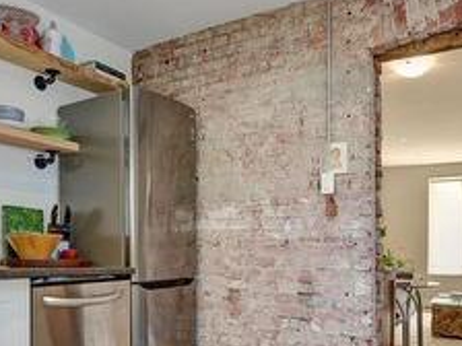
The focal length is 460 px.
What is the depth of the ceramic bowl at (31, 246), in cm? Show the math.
Opposite edges: (7, 241), (60, 240)
Real size ≈ 28.4 cm
Size in the image = √((60 - 7)² + (241 - 240)²) = 53 px
Distance from the camera = focal length × real size / size in the image = 460 × 28.4 / 53 = 246.5 cm
